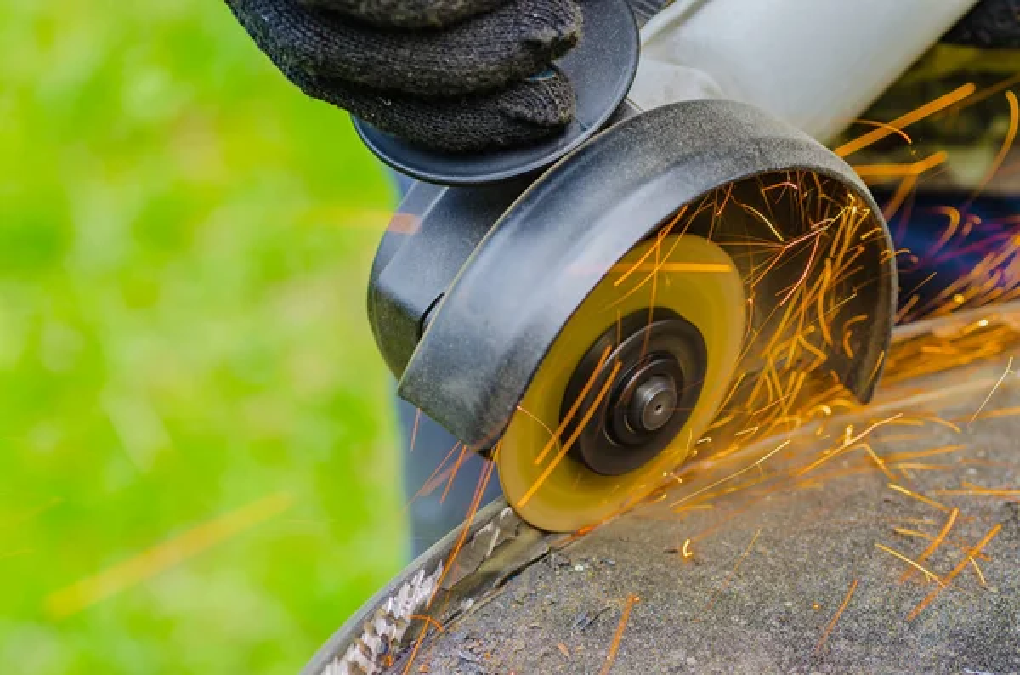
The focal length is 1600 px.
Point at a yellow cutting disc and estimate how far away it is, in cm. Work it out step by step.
Pixel: (541, 405)
Edges: (524, 517), (714, 245)
Size in pixels = sqrt((714 - 524)^2 + (517 - 245)^2) = 332 px
Real size ≈ 9.8 cm
Distance from the camera = focal length * real size / size in pixels = 1600 * 9.8 / 332 = 47.2 cm
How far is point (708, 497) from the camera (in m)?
0.516
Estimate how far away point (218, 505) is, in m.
0.665
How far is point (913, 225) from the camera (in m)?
0.598
